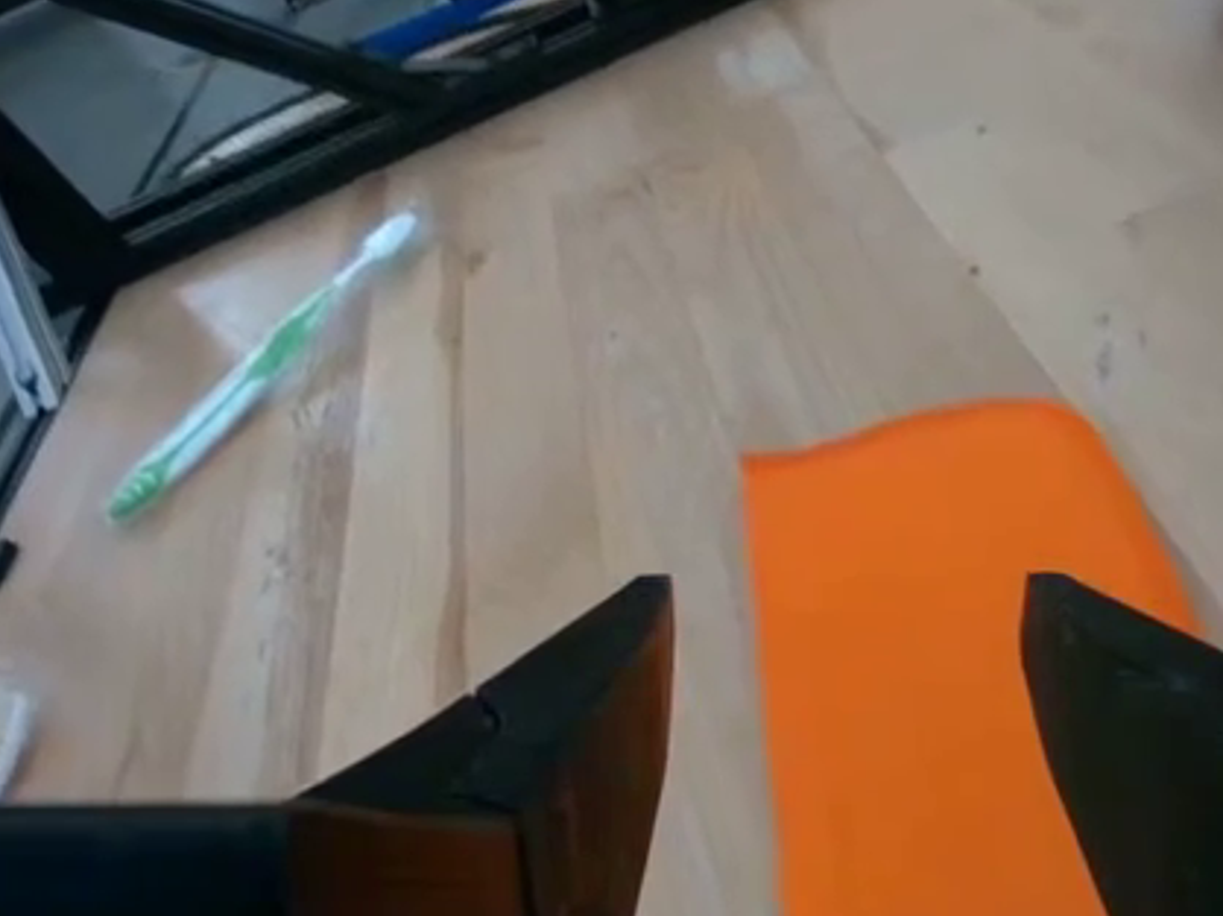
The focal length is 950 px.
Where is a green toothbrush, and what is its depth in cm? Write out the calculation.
Position in the image: (226, 405)
Edges: (112, 519), (416, 219)
Span in pixels = sqrt((416 - 112)^2 + (519 - 219)^2) = 427 px
Physical span ≈ 18.7 cm
Depth = focal length * physical span / span in pixels = 950 * 18.7 / 427 = 41.6 cm
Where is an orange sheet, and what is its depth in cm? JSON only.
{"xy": [908, 519], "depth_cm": 25.1}
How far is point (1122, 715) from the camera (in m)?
0.082
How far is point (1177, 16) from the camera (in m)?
0.376
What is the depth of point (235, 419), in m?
0.409
